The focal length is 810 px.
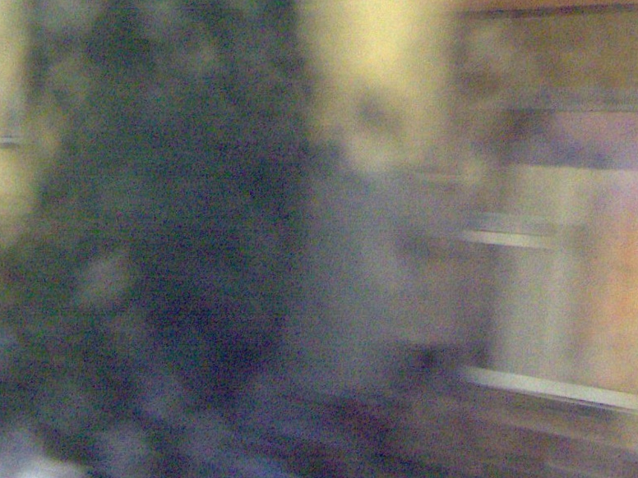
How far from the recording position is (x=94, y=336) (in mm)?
3527

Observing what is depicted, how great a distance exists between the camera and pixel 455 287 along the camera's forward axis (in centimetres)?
574

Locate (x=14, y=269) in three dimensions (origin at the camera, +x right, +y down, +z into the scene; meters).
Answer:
(-1.64, 0.16, 4.30)

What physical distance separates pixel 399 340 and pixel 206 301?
1.80 m

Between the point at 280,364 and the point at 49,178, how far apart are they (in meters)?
1.33

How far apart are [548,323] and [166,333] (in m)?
3.22

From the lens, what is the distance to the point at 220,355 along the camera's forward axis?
3.55 m

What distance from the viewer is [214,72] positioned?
11.4 feet

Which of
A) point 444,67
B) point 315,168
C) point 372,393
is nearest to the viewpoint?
point 315,168

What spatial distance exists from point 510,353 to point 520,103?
1.73 metres

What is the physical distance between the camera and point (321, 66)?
3.65 meters

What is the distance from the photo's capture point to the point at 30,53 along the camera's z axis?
3.64m

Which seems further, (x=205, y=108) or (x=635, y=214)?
(x=635, y=214)

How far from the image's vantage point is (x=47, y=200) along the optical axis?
365cm

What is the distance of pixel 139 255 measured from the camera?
10.7ft

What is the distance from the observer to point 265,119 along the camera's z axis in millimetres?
3537

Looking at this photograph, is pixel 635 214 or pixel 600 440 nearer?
pixel 600 440

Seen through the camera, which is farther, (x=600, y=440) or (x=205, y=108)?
(x=600, y=440)

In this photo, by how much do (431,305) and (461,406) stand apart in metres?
0.81

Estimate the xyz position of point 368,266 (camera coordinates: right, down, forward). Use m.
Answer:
(0.30, 0.17, 5.01)

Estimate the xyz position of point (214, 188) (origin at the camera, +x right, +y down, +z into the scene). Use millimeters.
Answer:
(-445, -206, 3442)

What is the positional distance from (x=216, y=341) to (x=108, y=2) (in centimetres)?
151

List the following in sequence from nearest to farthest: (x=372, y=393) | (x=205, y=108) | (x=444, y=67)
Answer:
(x=205, y=108), (x=372, y=393), (x=444, y=67)
